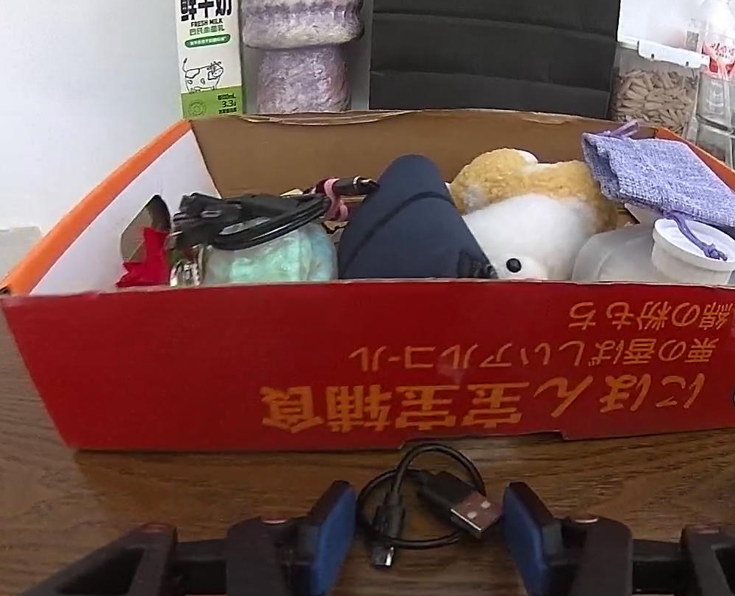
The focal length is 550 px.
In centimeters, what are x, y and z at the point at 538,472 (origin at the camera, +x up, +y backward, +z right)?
(-6.0, -17.6, 5.8)

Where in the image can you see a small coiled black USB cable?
(436, 500)

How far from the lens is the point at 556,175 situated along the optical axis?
0.858 ft

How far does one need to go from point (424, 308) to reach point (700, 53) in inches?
24.13

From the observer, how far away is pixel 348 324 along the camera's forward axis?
15.2 centimetres

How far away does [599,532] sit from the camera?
89 mm

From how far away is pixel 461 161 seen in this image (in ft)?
1.170

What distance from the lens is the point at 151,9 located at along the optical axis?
2.036 feet

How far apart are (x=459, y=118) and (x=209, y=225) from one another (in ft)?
0.644

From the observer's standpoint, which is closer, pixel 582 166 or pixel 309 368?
pixel 309 368

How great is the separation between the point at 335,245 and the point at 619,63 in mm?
447

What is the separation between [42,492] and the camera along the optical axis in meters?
0.172

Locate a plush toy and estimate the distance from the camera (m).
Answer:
(525, 213), 0.243 m

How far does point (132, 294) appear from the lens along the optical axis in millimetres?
146

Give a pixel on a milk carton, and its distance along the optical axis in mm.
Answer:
(209, 31), 548 mm

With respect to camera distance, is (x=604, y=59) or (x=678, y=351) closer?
(x=678, y=351)

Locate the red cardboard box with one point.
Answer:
[288, 369]

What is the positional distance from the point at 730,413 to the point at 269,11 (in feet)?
1.763

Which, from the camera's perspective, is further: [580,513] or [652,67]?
[652,67]

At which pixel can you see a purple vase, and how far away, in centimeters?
(300,9), 50.5 centimeters

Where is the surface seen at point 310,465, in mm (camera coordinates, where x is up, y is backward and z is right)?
(-57, -183, -20)

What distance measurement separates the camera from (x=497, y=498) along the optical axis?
6.57 inches

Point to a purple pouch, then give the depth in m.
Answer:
(664, 178), 0.229 m
